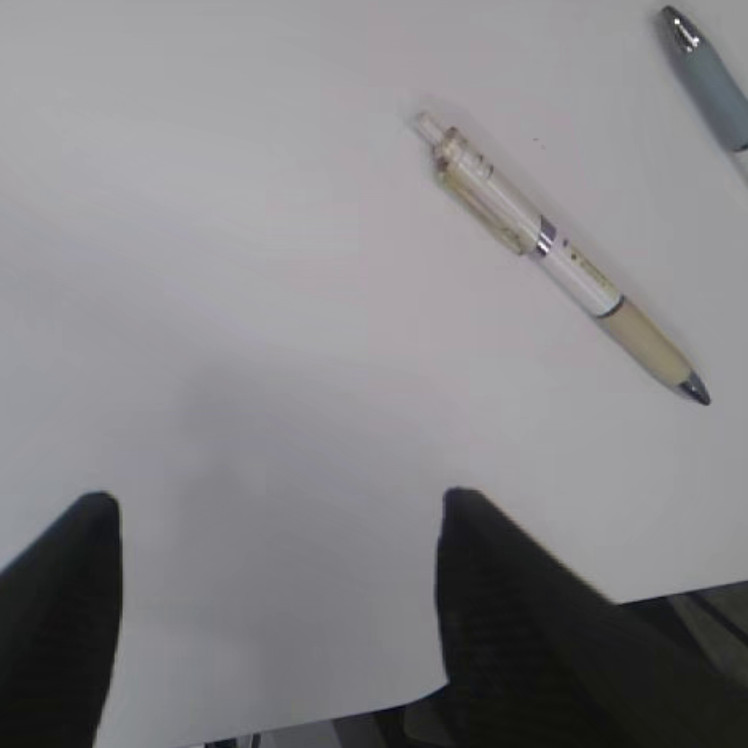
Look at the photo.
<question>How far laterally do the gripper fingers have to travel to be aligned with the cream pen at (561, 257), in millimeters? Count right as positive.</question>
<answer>98</answer>
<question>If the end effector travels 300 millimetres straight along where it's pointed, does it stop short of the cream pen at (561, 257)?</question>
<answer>nope</answer>
